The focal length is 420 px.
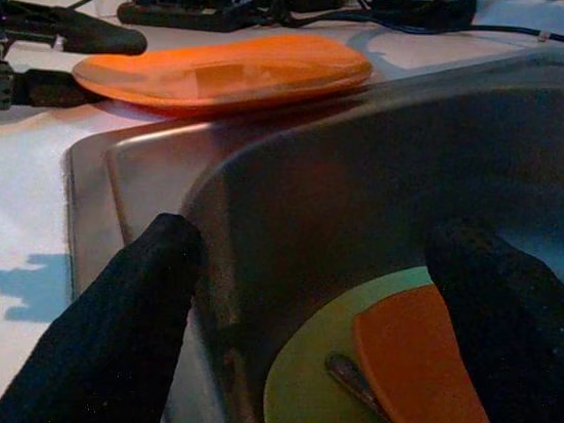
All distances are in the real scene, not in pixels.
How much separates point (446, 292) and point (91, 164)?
19.5cm

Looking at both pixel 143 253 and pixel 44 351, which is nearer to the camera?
pixel 44 351

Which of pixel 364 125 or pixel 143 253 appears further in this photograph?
pixel 364 125

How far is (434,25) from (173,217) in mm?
473

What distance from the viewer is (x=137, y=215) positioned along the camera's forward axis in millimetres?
187

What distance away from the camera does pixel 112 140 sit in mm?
242

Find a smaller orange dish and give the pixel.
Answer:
[424,382]

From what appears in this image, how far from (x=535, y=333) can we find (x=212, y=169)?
0.626ft

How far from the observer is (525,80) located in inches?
12.23

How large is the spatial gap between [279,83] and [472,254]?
0.247 meters

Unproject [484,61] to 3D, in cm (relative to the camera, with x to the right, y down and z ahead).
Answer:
(18.1, -13.3, 35.6)

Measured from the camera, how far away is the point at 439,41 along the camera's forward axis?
425 mm

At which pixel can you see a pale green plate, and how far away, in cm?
[306,387], 28.2 cm

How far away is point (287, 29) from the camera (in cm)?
53.8

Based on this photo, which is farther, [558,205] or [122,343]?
[558,205]

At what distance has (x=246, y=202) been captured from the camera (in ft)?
0.834

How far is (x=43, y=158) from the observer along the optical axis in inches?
10.06

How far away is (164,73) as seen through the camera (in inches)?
13.68

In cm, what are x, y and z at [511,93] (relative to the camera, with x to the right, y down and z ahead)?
(17.5, -9.0, 30.4)
